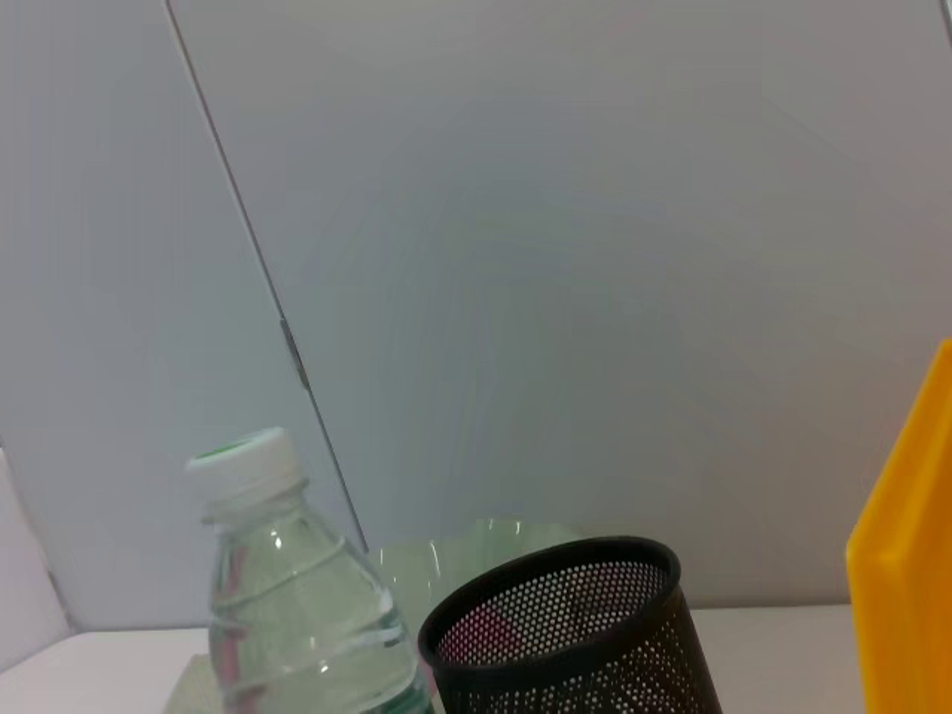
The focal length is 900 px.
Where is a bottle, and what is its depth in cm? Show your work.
Location: (290, 597)
Endpoints: (210, 606), (370, 565)
Apparent size = √((370 − 210)² + (606 − 565)²) = 165 px
Actual size ≈ 4.8 cm
Distance = focal length × actual size / apparent size = 900 × 4.8 / 165 = 26.2 cm
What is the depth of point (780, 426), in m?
0.422
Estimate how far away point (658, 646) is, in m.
0.249
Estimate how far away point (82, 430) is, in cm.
73.0
